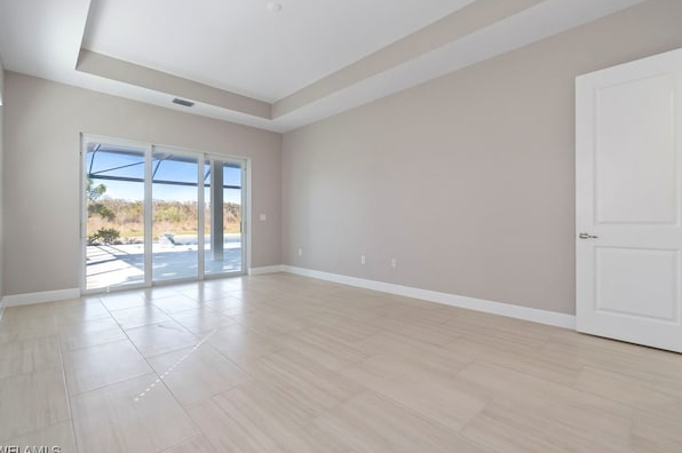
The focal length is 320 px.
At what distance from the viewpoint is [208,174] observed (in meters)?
6.07

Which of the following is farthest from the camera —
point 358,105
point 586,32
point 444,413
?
point 358,105

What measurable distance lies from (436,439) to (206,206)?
18.1 ft

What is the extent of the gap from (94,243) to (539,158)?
19.8 feet

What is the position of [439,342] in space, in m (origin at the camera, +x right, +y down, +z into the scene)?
(0.89, 1.04, 2.89)

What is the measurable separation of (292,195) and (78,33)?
13.3 ft

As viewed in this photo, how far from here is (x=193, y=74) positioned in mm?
4801

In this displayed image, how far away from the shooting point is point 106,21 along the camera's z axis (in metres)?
3.47

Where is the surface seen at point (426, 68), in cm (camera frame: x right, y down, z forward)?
(106, -197, 394)

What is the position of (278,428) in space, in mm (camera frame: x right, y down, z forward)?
(-326, 1058, 1714)

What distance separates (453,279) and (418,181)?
143 cm

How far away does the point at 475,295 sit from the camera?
3.88m

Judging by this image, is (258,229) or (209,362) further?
(258,229)

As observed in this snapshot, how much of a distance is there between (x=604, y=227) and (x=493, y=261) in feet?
3.66

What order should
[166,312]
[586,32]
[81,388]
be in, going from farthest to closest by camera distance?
[166,312] > [586,32] > [81,388]

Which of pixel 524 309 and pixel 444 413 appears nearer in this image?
pixel 444 413

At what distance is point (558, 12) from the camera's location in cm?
284

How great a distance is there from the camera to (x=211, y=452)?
154 centimetres

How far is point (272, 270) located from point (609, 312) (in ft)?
18.2

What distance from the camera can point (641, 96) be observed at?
2.68 metres

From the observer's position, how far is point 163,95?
15.8 ft

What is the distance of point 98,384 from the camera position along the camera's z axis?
220 cm

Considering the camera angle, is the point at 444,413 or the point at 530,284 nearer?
the point at 444,413
